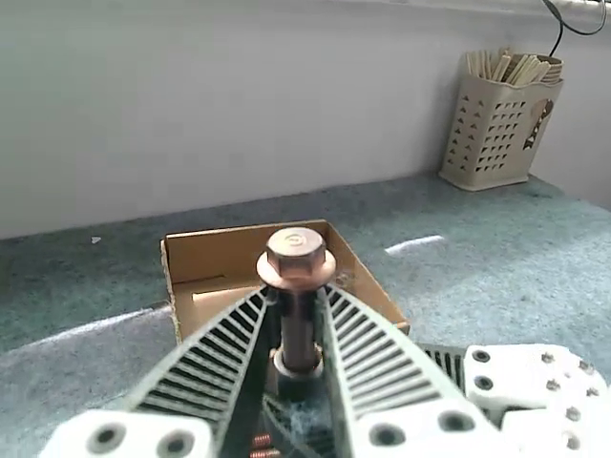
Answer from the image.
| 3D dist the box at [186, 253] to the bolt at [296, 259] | 28.7 cm |
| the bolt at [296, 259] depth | 11.1 cm |
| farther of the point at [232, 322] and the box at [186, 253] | The box at [186, 253] |
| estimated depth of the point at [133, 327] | 34.4 cm |
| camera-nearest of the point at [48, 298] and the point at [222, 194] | The point at [48, 298] |
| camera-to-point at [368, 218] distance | 53.7 cm |
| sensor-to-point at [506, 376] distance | 12.7 cm |
